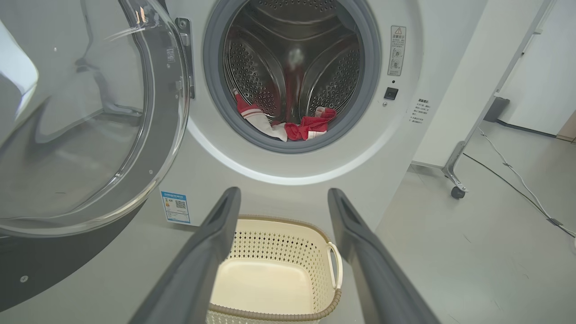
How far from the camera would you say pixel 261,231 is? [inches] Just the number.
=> 22.0
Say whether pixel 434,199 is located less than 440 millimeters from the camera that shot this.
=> no
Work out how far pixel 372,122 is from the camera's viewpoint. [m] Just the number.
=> 0.451
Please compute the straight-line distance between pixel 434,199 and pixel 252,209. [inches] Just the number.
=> 36.0
